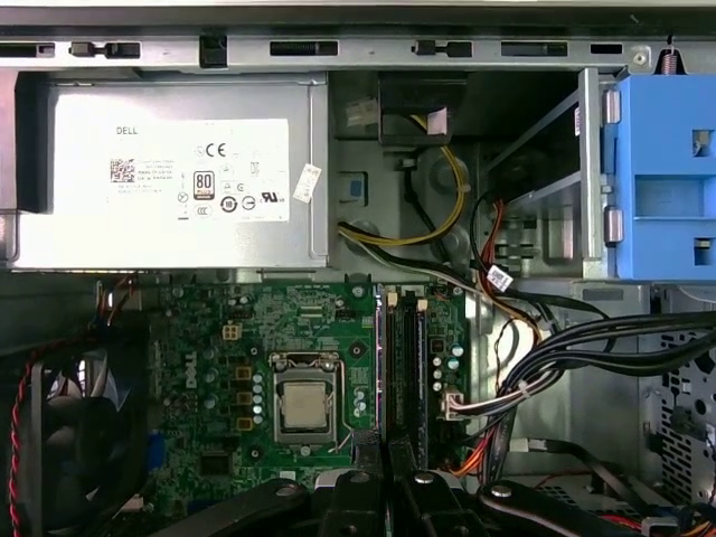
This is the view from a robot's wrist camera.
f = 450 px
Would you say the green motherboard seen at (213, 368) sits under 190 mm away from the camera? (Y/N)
N
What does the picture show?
The inside of an open desktop computer case, with a green circuit board, a power supply, a fan and bundles of cables, and a dark gripper at the bottom edge.
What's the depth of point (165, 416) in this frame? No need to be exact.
Roughly 322 mm.
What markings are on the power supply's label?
It has the word DELL, a square 2D code, a CE mark and a box with the number 80.
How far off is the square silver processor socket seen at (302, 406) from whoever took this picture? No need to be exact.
Approximately 317 mm.
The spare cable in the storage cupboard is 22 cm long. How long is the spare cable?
22 cm
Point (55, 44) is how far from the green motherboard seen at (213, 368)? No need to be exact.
About 219 mm apart.
